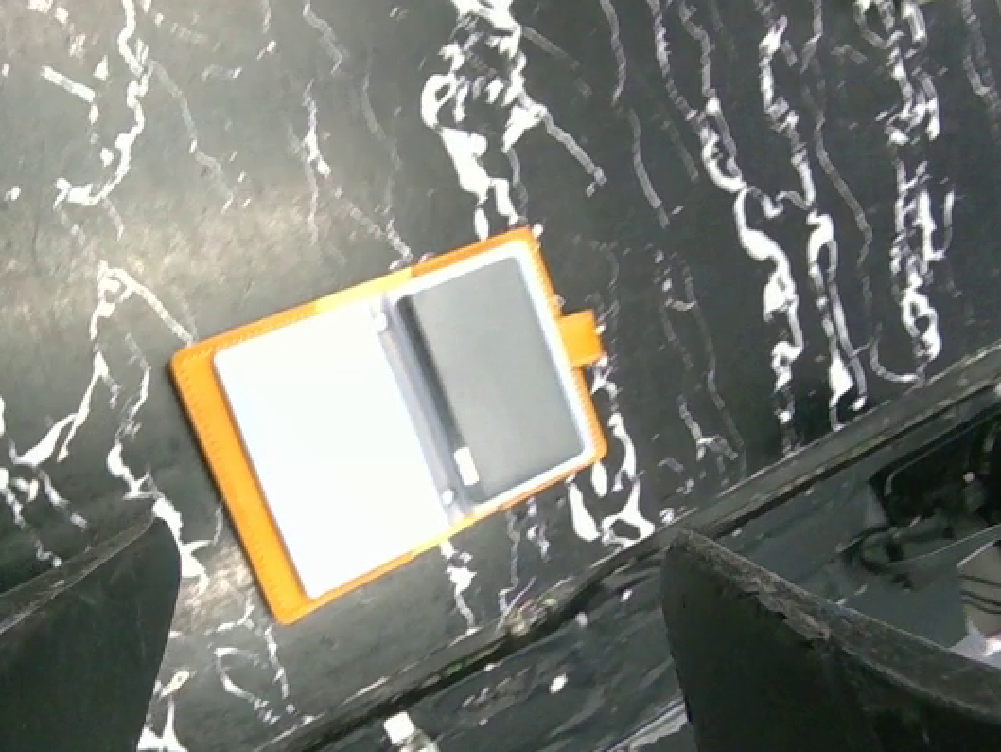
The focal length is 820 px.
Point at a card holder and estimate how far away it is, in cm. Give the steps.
Location: (388, 406)
Endpoints: (359, 287), (457, 529)
Span in pixels = √((457 - 359)² + (529 - 287)²) = 261 px
Physical span ≈ 10.0 cm
Distance = focal length × physical span / span in pixels = 820 × 10.0 / 261 = 31.4 cm
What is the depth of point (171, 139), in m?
0.283
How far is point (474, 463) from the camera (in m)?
0.320
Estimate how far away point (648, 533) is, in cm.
37.4
